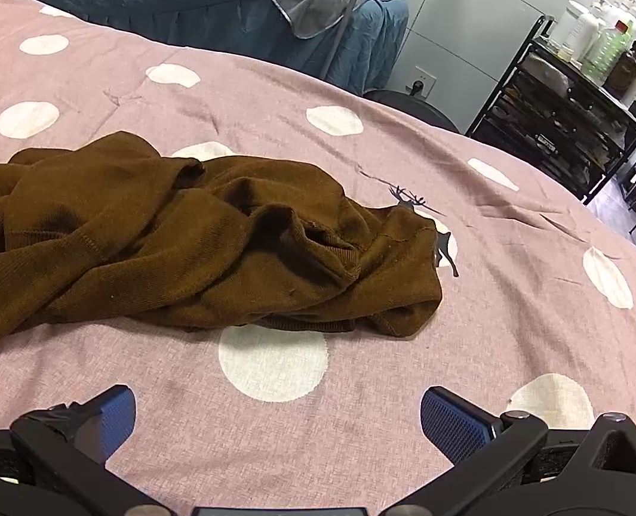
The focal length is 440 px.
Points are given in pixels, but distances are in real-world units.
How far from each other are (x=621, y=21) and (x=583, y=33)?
0.114 metres

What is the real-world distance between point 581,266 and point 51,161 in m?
0.430

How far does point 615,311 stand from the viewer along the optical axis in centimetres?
31.6

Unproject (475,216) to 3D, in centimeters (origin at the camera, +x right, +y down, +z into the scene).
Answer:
(15.2, -4.1, 41.2)

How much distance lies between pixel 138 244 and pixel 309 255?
102 mm

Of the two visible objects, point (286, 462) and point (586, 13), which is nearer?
point (286, 462)

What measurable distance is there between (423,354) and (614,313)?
0.185m

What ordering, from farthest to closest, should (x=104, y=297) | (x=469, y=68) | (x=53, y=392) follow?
(x=469, y=68)
(x=104, y=297)
(x=53, y=392)

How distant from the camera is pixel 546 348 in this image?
290 mm

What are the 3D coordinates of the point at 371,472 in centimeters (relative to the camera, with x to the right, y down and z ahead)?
(3.1, 11.4, 21.7)

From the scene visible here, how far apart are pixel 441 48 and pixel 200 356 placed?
1376mm

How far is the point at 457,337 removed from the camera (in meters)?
0.301

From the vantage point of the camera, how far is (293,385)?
24.5 cm

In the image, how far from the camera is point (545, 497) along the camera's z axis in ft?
0.181

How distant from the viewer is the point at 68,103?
37.1 cm

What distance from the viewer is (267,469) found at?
0.203m

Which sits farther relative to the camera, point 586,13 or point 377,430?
point 586,13

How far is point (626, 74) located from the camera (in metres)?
0.777

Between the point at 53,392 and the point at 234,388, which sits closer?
the point at 53,392

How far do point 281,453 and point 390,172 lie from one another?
0.293 metres

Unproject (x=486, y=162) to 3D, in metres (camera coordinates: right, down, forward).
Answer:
(0.196, -0.111, 0.482)

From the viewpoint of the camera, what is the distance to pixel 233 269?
0.255 metres

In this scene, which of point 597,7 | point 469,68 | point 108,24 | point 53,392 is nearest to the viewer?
point 53,392
